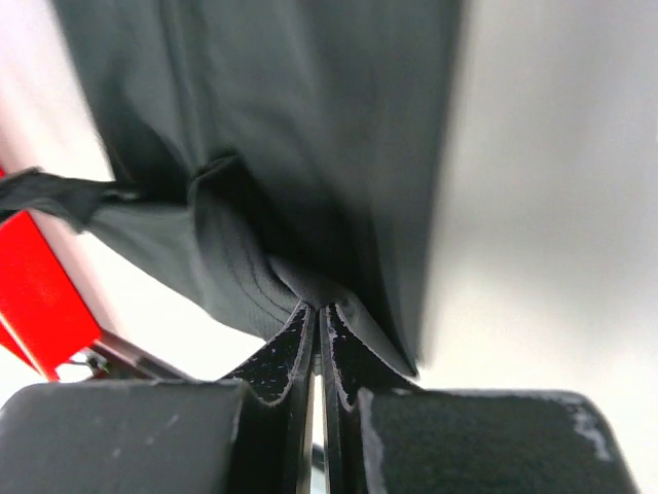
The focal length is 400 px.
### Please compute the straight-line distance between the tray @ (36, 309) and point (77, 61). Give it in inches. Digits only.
13.3

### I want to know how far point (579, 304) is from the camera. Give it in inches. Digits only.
5.3

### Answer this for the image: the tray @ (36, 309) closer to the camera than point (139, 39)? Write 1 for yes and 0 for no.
0

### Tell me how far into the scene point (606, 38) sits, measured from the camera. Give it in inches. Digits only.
3.8

